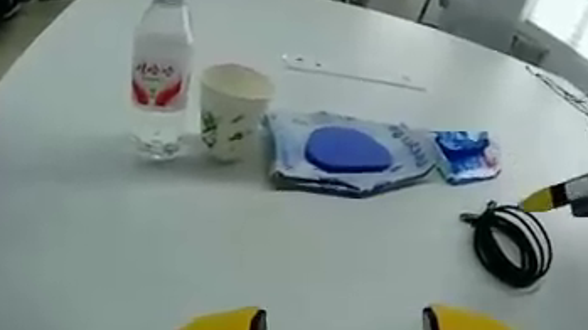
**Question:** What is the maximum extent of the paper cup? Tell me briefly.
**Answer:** Around 9.3 cm, longest side.

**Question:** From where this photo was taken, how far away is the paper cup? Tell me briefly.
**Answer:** About 32.3 cm.

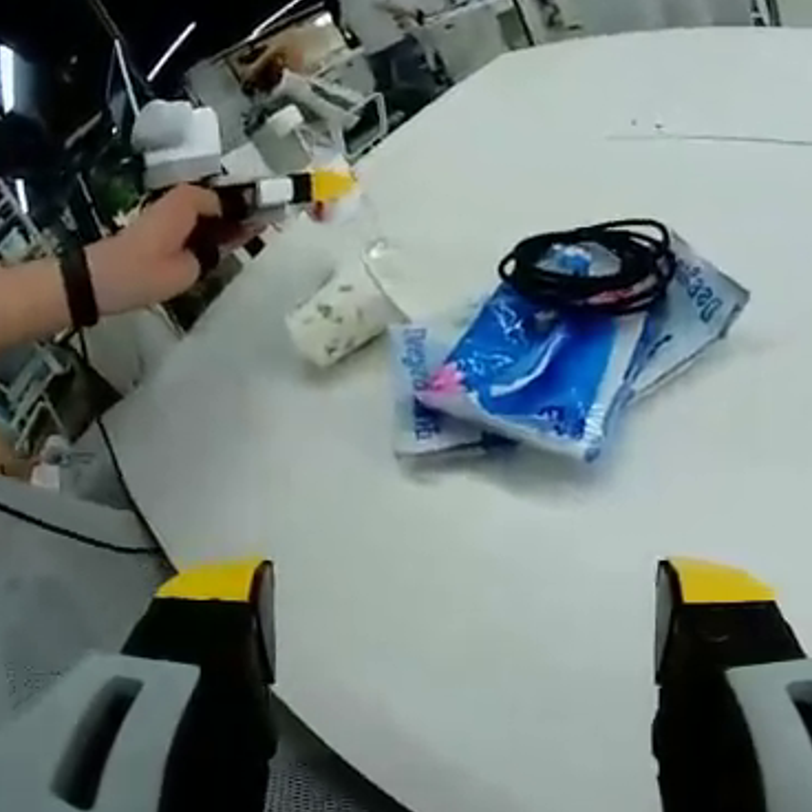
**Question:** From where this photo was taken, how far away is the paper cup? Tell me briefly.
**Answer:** About 32.5 cm.

